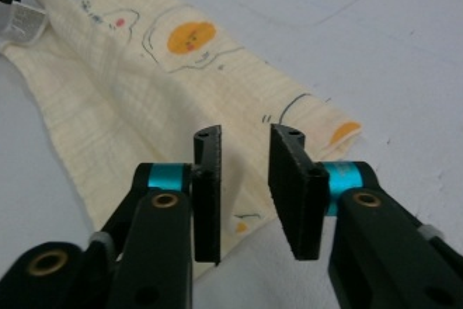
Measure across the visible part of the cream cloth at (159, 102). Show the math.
Real size ≈ 14.5 cm
Edges: (87, 205), (215, 24)
Apparent size = sqrt((215 - 87)^2 + (205 - 24)^2) = 222 px
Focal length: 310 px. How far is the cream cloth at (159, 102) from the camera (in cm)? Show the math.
Distance = focal length * real size / apparent size = 310 * 14.5 / 222 = 20.2 cm
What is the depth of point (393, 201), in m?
0.068
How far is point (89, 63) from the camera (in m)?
0.230
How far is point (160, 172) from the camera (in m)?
0.081
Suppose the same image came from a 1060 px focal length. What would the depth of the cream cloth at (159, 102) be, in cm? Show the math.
Distance = focal length * real size / apparent size = 1060 * 14.5 / 222 = 69.2 cm
